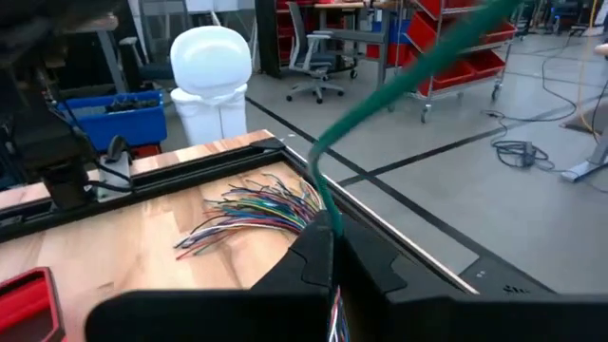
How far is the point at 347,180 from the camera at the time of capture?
2.005 m

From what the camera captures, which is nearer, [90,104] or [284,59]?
[90,104]

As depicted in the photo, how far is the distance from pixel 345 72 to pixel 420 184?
2920 mm

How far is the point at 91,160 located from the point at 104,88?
2745 mm

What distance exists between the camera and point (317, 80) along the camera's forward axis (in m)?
3.767

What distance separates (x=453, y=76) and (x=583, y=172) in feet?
4.413

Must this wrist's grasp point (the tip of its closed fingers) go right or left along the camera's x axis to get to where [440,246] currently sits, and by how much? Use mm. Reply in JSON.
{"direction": "right", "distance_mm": 629}

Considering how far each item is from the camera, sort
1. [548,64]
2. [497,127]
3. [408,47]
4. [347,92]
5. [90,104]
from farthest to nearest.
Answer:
[548,64] → [347,92] → [408,47] → [497,127] → [90,104]

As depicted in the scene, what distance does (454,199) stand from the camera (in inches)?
69.44

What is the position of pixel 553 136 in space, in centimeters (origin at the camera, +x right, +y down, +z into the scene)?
(199.8, -29.3, 245.4)

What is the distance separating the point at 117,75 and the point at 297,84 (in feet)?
7.438

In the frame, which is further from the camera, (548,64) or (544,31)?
(544,31)

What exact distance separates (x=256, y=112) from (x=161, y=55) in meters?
1.215

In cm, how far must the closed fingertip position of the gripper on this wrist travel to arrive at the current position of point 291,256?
4.0

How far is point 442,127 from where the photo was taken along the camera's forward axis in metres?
2.716

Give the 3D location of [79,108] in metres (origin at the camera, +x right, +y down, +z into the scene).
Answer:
(-1.287, -0.363, 1.733)

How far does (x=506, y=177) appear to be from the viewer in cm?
195.2

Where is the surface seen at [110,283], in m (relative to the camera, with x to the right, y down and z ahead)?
(-0.238, 0.135, 0.372)

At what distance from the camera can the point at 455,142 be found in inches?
95.78

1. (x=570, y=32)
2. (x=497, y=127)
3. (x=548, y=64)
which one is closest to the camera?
(x=497, y=127)

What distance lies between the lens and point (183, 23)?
135.35 inches

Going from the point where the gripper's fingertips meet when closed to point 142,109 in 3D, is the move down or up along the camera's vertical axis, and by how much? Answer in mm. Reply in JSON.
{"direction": "up", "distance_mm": 369}

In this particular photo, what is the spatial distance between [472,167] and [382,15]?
1862 mm

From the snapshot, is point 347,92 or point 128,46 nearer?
point 128,46

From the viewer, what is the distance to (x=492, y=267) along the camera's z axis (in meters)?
0.594

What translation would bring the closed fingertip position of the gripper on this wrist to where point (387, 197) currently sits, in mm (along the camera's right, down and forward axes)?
(473, 127, 1712)

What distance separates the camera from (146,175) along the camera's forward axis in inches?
22.15
